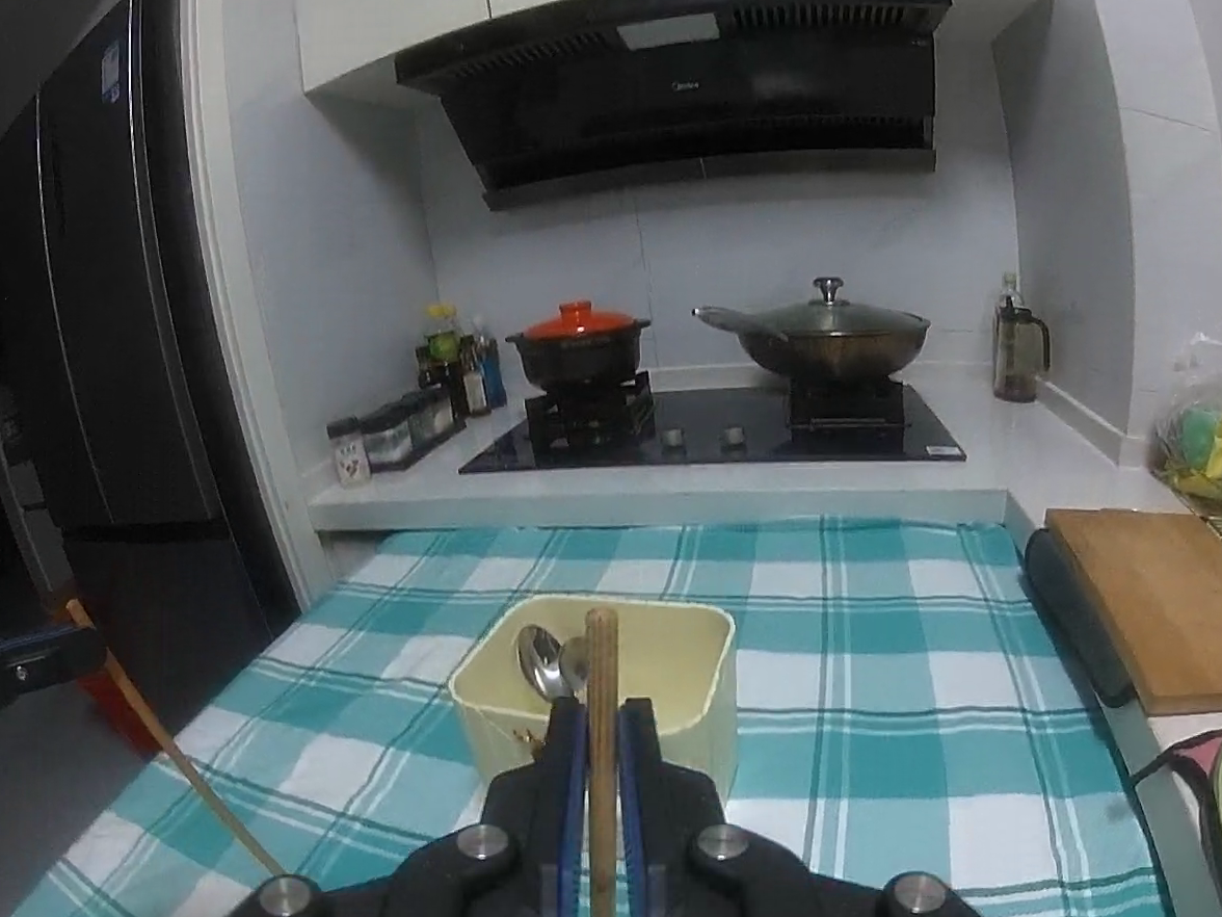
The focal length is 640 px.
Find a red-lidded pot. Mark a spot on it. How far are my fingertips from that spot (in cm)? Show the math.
Where the fingertips would meet: pixel (602, 722), depth ≈ 12.9 cm
Red-lidded pot: pixel (587, 344), depth ≈ 98.1 cm
Ahead = object depth − fingertip depth = 98.1 − 12.9 = 85.2 cm
Right of the fingertips ≈ -1.6 cm
Down from the fingertips ≈ -35.6 cm
Straight-line distance = √(ahead² + right² + down²) = √(85.2² + (-1.6)² + (-35.6)²) = 92.4 cm
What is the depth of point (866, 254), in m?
1.07
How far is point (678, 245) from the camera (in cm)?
117.3
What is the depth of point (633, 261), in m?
1.21
